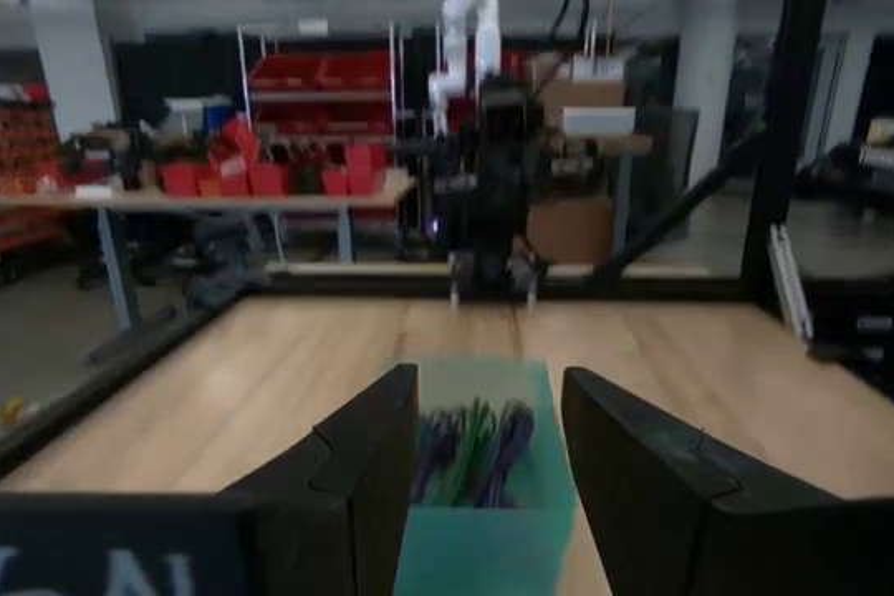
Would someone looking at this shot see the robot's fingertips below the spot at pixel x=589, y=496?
no

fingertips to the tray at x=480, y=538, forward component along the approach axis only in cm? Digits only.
11.2

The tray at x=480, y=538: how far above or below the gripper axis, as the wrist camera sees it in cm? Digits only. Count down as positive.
14.4

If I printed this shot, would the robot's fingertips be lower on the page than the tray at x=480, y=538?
no

